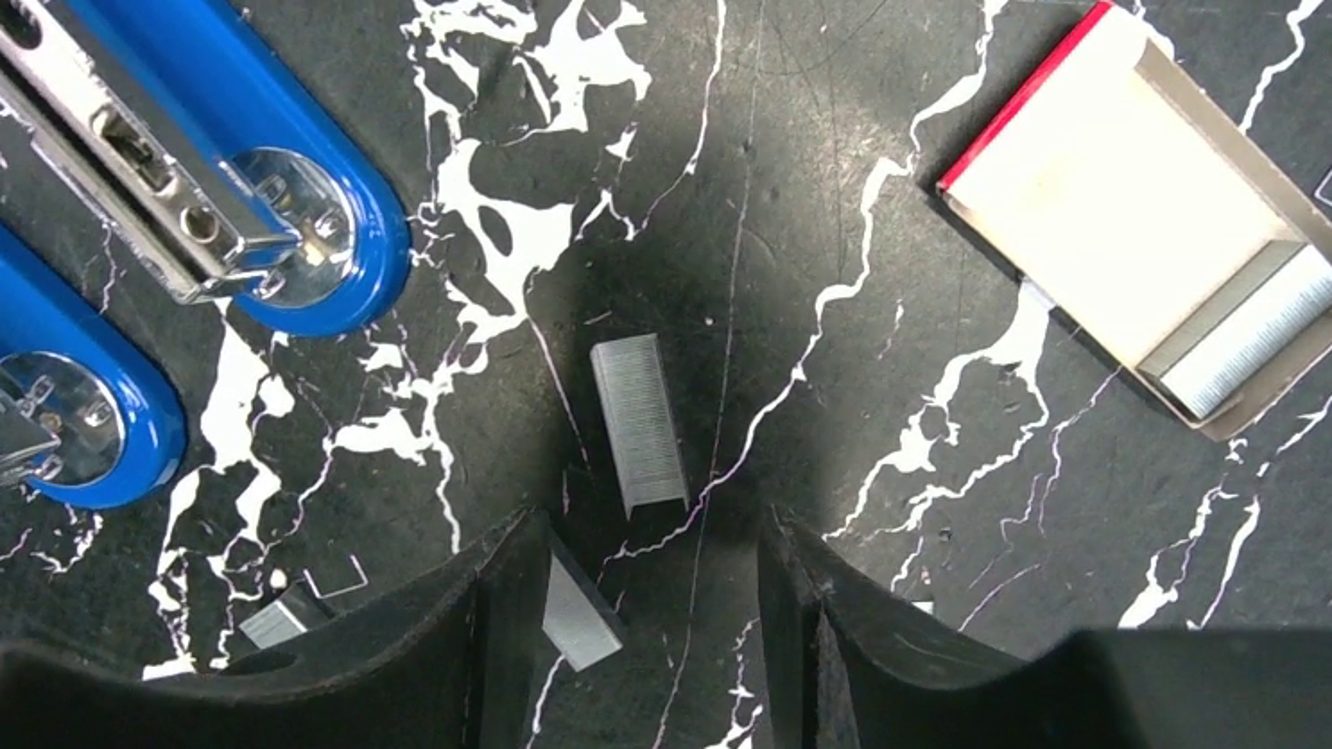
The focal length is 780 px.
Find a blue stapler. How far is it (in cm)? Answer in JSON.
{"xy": [183, 135], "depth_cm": 11.9}
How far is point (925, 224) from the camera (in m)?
0.14
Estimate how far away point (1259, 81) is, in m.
0.14
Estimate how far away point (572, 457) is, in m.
0.16
